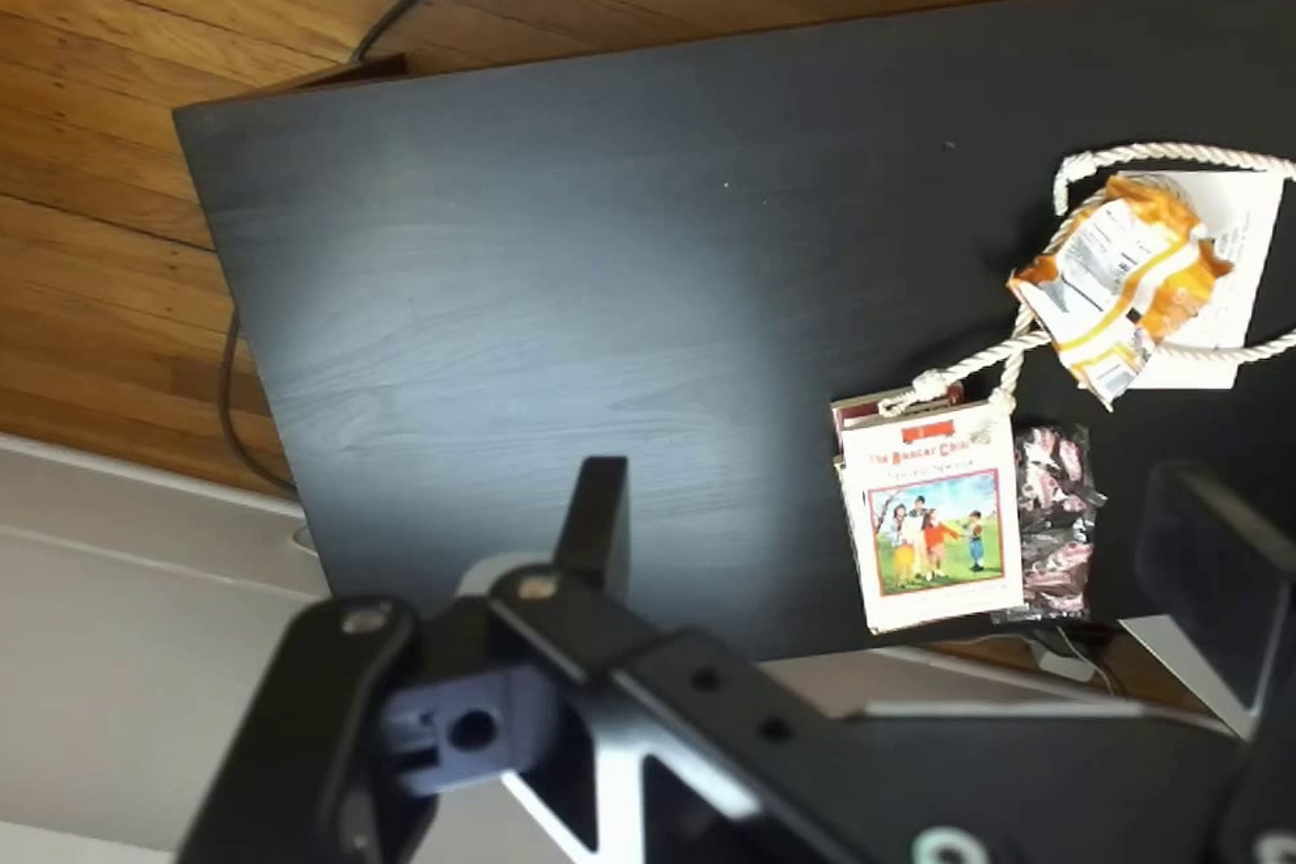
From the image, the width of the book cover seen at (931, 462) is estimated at 5.2 inches.
